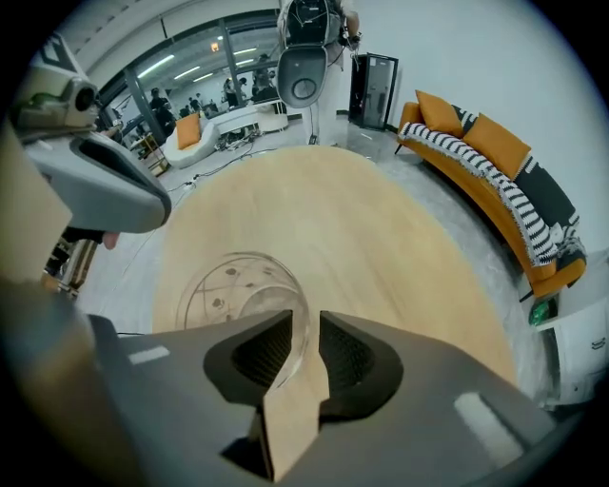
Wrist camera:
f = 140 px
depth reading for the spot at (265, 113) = 169 centimeters
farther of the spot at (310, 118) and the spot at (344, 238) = The spot at (310, 118)
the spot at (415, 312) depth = 13 centimeters
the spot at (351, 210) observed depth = 21 centimeters
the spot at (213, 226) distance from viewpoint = 22 centimeters
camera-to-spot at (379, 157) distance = 116 centimeters
